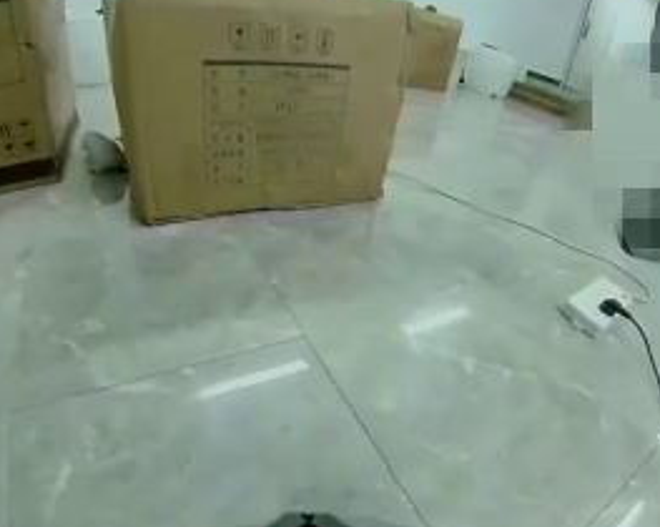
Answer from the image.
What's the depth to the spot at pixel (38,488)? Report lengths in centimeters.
27.3 cm

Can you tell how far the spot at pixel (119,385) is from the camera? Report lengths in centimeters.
39.8 cm

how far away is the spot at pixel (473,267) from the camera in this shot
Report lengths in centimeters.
74.8 cm

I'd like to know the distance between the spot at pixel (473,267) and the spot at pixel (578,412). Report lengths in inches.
13.7 in

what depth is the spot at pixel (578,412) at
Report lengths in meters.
0.473 m

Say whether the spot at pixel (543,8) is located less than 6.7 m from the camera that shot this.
yes

